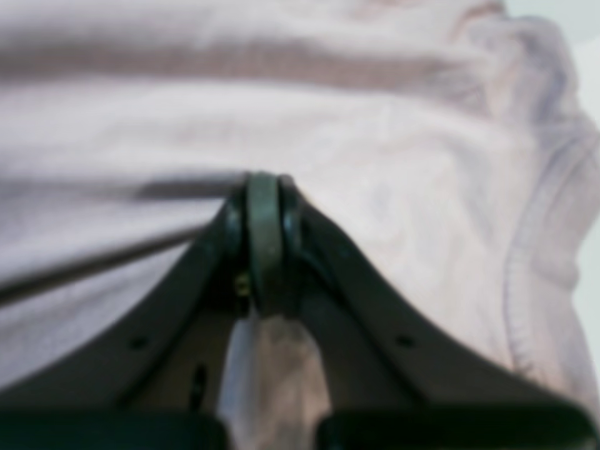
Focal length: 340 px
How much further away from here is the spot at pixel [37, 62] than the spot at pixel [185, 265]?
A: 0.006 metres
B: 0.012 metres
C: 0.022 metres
C: 0.022 metres
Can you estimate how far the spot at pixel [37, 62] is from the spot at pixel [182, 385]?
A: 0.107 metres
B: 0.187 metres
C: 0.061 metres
A: 0.107 metres
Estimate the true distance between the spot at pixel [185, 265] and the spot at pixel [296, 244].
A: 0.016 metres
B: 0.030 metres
B: 0.030 metres
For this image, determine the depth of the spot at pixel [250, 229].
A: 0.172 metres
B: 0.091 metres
B: 0.091 metres
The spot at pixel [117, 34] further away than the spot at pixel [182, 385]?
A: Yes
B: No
A: Yes
